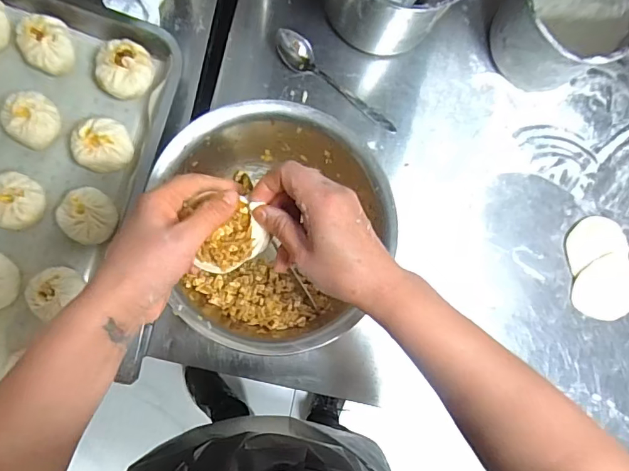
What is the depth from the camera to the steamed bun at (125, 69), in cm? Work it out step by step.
Edges: (94, 69), (156, 69)
True size across the view ≈ 7.4 cm
Size in the image = 156 − 94 = 62 px
Focal length ≈ 470 px
Depth = focal length × true size / size in the image = 470 × 7.4 / 62 = 56.1 cm
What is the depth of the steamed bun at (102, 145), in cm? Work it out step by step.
Edges: (69, 145), (134, 145)
True size across the view ≈ 7.5 cm
Size in the image = 134 − 69 = 65 px
Depth = focal length × true size / size in the image = 470 × 7.5 / 65 = 54.2 cm
